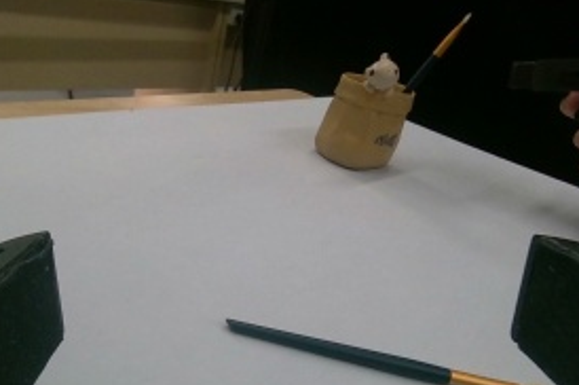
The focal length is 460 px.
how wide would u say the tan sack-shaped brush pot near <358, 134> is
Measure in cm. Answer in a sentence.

A grasp on the tan sack-shaped brush pot near <358, 134> requires a jaw opening of about 7.2 cm.

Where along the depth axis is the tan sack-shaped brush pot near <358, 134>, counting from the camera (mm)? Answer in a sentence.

The range from the camera to the tan sack-shaped brush pot near <358, 134> is 431 mm.

